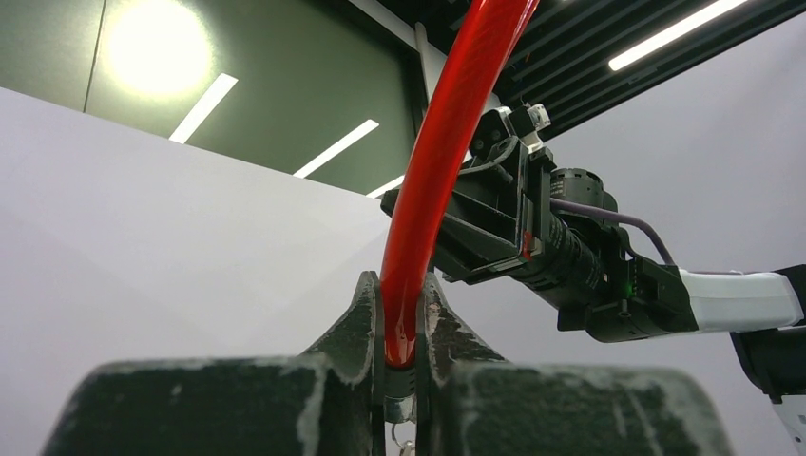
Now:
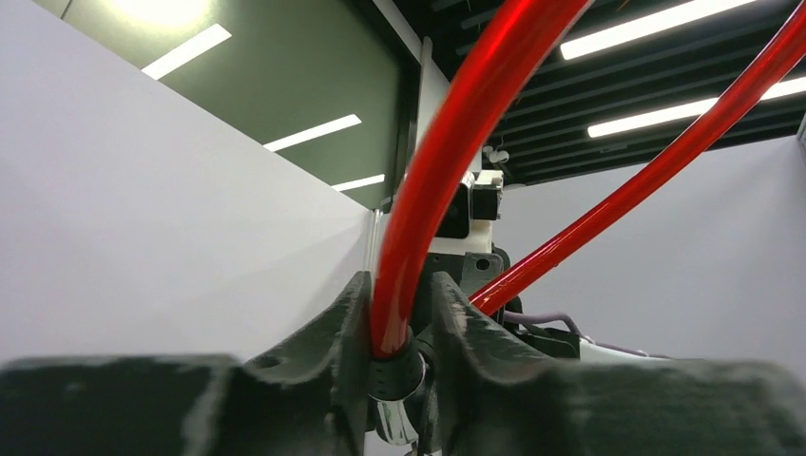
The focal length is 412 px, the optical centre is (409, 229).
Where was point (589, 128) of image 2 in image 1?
[610, 62]
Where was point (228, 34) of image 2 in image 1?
[235, 80]
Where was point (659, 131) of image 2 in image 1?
[686, 43]
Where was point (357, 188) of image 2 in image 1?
[390, 189]
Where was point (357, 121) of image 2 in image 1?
[375, 124]
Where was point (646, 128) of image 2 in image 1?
[673, 43]
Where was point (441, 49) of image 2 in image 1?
[434, 30]
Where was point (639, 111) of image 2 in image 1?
[660, 28]
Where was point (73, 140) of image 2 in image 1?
[126, 215]
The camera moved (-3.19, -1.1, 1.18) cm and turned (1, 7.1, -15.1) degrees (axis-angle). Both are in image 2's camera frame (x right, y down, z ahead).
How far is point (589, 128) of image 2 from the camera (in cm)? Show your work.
In image 1: (610, 62)
Lens distortion: small
Without the rotation = (610, 62) rotated by (-1, -7.1, 15.1) degrees = (582, 127)
Disparity in x = 582 - 589 = -7 px, too small to triangulate
Estimated depth ≈ 259.9 cm
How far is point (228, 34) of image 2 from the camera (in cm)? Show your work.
In image 1: (235, 80)
Lens distortion: small
Without the rotation = (235, 80) rotated by (-1, -7.1, 15.1) degrees = (221, 31)
Disparity in x = 221 - 228 = -7 px, too small to triangulate
Estimated depth ≈ 118.8 cm
